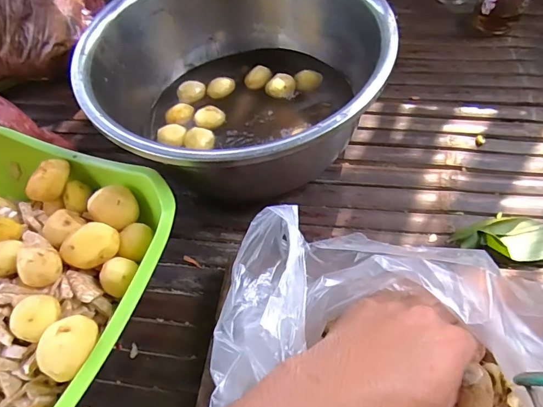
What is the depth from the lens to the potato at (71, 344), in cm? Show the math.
Opposite edges: (86, 316), (47, 377)
Physical size across the line of sight: about 5.1 cm
Size in the image = sqrt((86 - 47)^2 + (377 - 316)^2) = 72 px
Focal length: about 410 px
Depth = focal length * physical size / size in the image = 410 * 5.1 / 72 = 29.0 cm
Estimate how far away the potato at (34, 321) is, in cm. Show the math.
Opposite edges: (53, 296), (15, 337)
Physical size across the line of sight: about 4.1 cm
Size in the image = sqrt((53 - 15)^2 + (337 - 296)^2) = 56 px
Depth = focal length * physical size / size in the image = 410 * 4.1 / 56 = 30.0 cm
